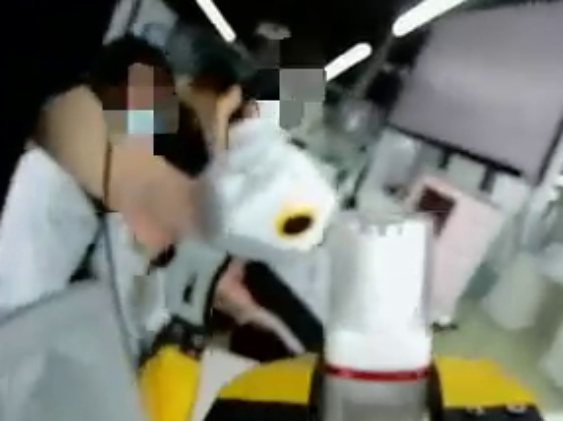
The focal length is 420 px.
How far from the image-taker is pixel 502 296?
10.981 ft

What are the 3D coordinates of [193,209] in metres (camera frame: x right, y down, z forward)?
(-0.057, 0.000, 0.267)

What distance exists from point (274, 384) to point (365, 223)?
4.6cm

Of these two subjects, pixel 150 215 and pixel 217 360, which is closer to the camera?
pixel 150 215

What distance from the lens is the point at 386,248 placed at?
10.0 cm

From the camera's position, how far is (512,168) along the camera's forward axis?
580 millimetres

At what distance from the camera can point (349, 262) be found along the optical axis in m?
0.103

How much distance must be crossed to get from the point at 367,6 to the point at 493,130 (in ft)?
13.563

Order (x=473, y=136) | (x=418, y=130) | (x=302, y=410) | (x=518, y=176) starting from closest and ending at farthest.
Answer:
(x=302, y=410) → (x=518, y=176) → (x=473, y=136) → (x=418, y=130)

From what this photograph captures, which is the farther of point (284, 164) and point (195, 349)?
point (284, 164)

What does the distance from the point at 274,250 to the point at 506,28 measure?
759mm

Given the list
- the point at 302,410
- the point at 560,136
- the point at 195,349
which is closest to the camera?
the point at 302,410

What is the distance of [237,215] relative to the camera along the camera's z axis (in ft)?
0.787

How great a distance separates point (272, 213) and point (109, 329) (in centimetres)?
22.8

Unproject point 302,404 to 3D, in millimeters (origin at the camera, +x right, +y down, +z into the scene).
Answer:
(3, 43, 86)

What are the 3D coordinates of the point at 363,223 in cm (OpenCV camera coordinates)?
(2.0, 0.3, 10.3)

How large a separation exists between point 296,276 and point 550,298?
3.583 meters

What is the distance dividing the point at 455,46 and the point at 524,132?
1.398 ft

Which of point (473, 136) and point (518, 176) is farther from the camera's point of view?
point (473, 136)

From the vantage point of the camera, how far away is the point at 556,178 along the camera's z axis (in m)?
4.043

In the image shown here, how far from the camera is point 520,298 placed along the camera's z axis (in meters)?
3.164

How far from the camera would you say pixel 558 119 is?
509mm

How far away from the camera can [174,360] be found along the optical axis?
0.188 metres
